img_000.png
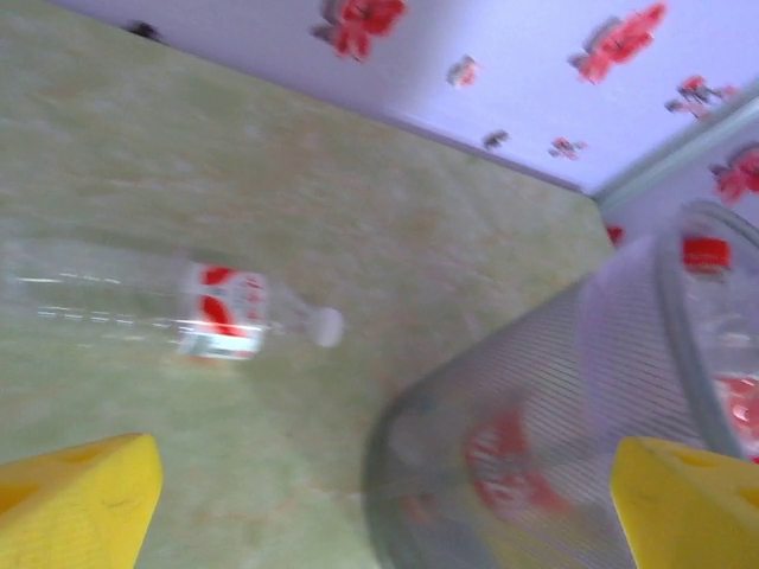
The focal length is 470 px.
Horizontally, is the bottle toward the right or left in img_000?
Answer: left
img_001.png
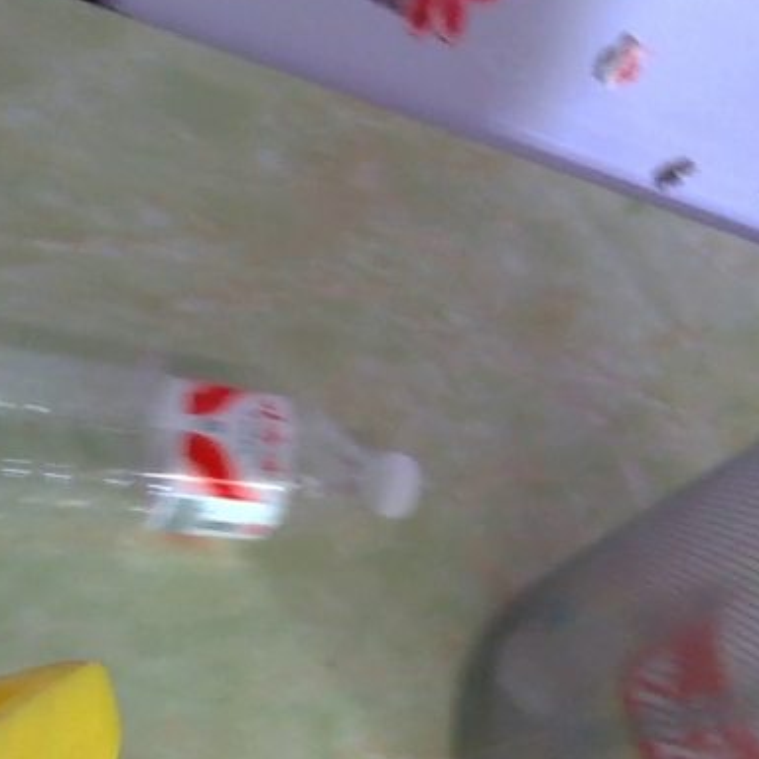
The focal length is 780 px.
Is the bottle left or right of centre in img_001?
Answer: left
